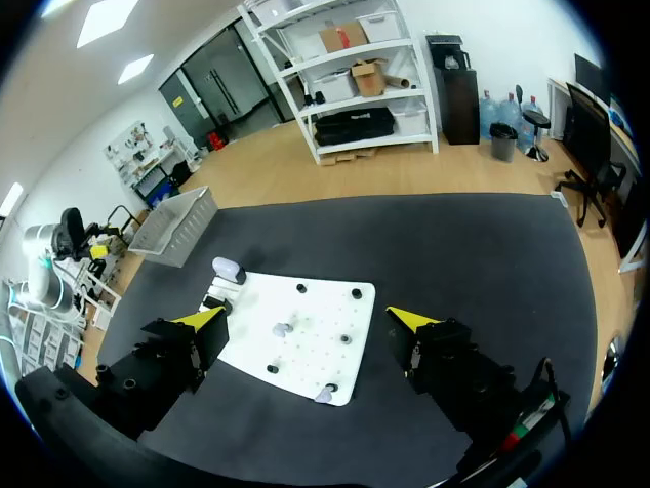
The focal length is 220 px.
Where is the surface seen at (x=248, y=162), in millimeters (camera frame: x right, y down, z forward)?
(-1043, -1121, 2710)

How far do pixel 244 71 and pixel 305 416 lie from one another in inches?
168.64

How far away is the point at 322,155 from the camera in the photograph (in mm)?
2052

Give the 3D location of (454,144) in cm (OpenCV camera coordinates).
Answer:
(121.4, -90.2, 158.9)

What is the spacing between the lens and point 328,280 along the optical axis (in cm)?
30.4

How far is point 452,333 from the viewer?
0.065 metres

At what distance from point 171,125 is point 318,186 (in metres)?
3.985

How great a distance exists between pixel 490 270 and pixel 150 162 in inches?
182.21

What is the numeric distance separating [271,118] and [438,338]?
4.255 meters

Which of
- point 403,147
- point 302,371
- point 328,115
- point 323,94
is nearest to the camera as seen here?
point 302,371

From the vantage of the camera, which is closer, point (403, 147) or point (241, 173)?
point (403, 147)

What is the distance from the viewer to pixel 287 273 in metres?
0.344

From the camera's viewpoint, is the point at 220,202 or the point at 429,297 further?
the point at 220,202

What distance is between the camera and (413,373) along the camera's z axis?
0.233 ft

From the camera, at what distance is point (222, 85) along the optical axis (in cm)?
287.3

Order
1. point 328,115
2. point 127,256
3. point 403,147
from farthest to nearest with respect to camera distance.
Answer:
1. point 127,256
2. point 328,115
3. point 403,147

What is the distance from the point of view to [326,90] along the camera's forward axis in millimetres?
1408

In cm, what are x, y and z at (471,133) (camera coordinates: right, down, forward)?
(133.2, -96.4, 143.5)

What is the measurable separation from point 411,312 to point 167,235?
786 millimetres

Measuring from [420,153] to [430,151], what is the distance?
94mm

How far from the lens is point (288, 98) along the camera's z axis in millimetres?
1533

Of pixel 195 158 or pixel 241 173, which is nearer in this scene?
pixel 241 173

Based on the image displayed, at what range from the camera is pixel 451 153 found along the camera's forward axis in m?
1.519
